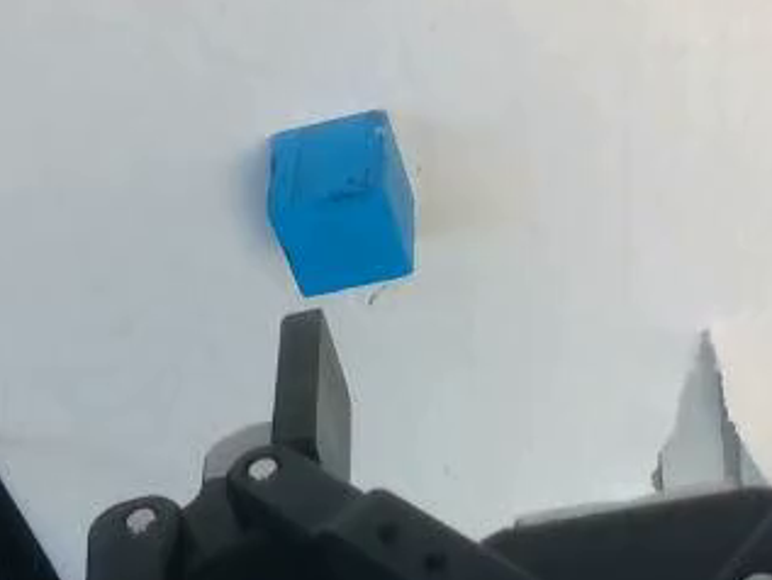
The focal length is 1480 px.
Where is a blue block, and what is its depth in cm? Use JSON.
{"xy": [344, 201], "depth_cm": 58.7}
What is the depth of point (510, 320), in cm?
68.9
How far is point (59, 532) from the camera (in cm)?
81.8
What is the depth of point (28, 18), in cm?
58.1
